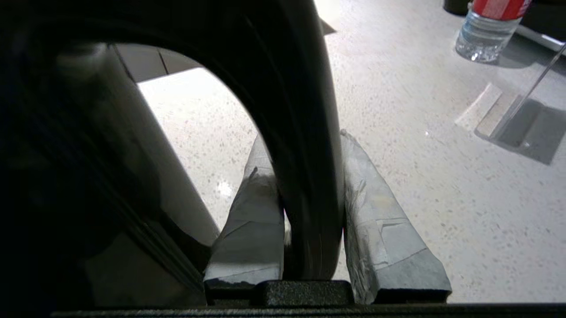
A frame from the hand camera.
The spot at [520, 256] or the spot at [407, 141], which one's closer?

the spot at [520, 256]

Is the camera closer to the spot at [489, 161] than to the spot at [485, 222]?

no

Okay, the spot at [201, 186] versus the spot at [477, 20]: which one's closer to the camera?

the spot at [201, 186]

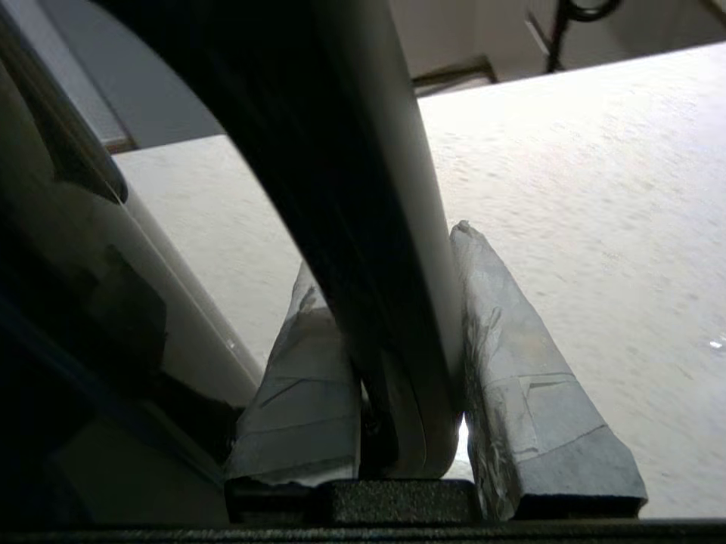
The spot at [547, 130] or the spot at [672, 289], which one's closer?

the spot at [672, 289]

Is the camera closer to the spot at [672, 82] than to the spot at [580, 290]?

no

Okay, the spot at [544, 113] versus the spot at [631, 368]: which one's closer to the camera?

the spot at [631, 368]

